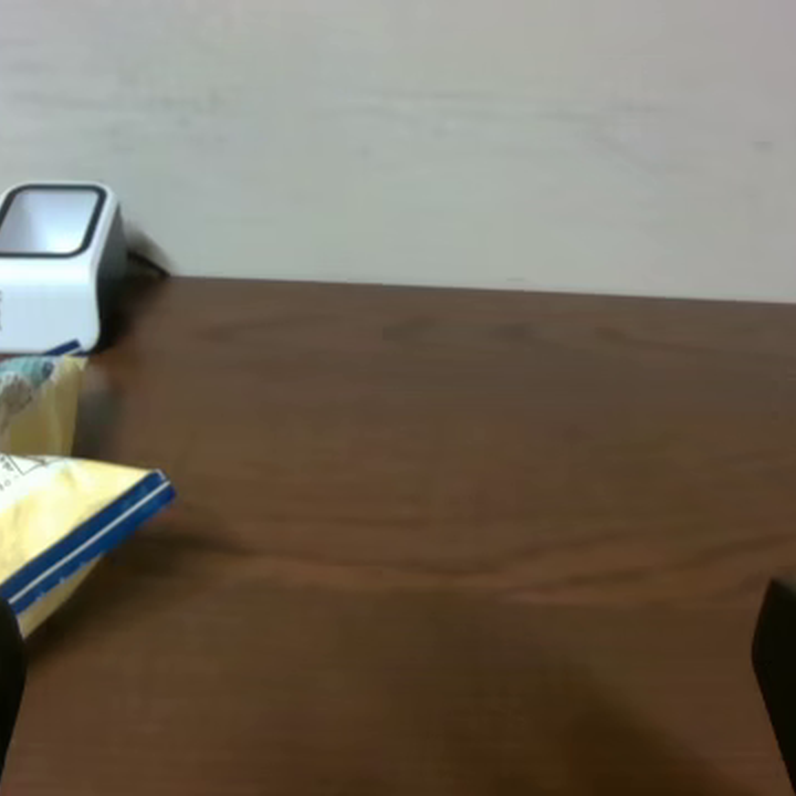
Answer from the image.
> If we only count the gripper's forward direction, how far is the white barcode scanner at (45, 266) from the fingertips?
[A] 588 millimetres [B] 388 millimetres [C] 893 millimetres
[B] 388 millimetres
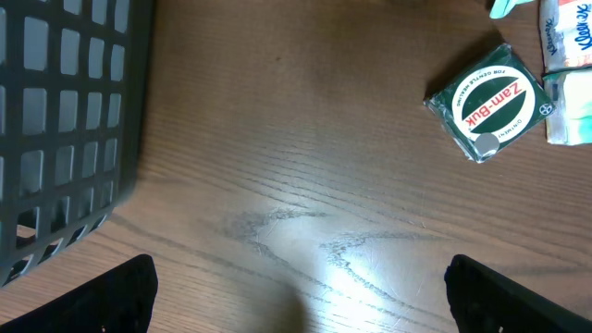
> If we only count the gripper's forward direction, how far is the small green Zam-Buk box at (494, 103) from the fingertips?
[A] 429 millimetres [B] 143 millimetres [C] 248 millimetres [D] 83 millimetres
[B] 143 millimetres
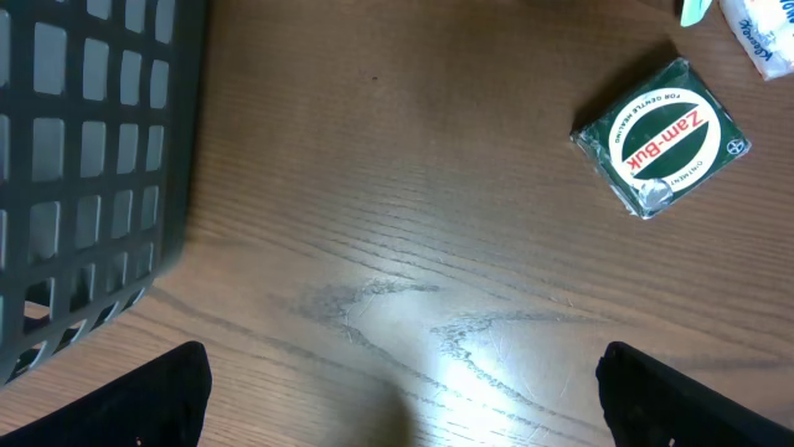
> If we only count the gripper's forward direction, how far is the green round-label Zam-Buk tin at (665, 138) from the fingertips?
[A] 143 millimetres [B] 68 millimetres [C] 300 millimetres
[A] 143 millimetres
